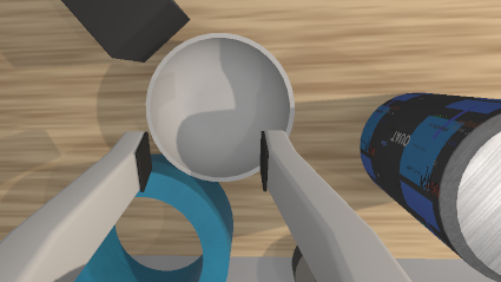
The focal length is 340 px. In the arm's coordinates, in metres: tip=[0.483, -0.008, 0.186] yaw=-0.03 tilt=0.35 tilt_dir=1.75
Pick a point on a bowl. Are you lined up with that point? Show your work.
Bowl: pixel (217, 105)
Spot straight below the gripper: (224, 120)
Error right in the picture: about -0.005 m
Error up in the picture: about 0.011 m
Picture right, in the arm's axes = (cos(yaw), sin(yaw)) = (cos(-0.03), sin(-0.03)) = (1.000, -0.030)
Picture up, in the arm's axes = (-sin(yaw), cos(yaw)) = (0.030, 1.000)
Move = error right * picture right + error up * picture up = -0.005 * (1.000, -0.030) + 0.011 * (0.030, 1.000) = (-0.005, 0.011) m
Goal = tip + move = (0.483, -0.008) + (-0.005, 0.011) = (0.478, 0.003) m
Length of the move = sqrt((-0.005)^2 + 0.011^2) = 0.012 m
Lined up (within 0.02 m)? 0.012 < 0.02, so yes
